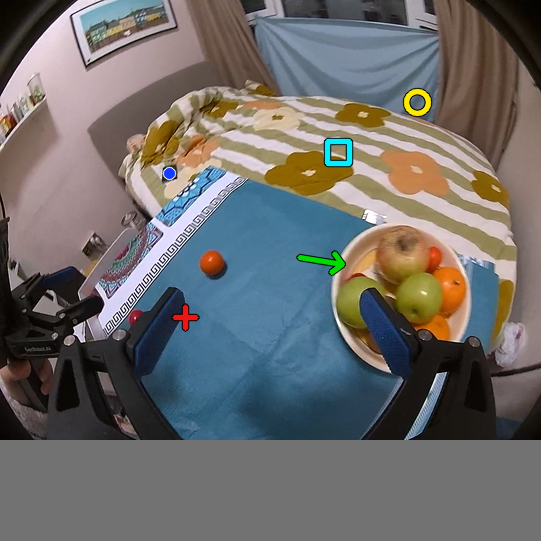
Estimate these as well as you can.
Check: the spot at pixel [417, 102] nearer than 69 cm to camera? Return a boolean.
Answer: false
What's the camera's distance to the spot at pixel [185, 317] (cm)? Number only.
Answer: 26.6
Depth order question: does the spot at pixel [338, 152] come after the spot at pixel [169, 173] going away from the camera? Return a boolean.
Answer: false
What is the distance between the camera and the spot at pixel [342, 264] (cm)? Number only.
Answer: 23.6
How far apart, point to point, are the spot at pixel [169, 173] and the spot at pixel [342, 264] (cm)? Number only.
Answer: 89.7
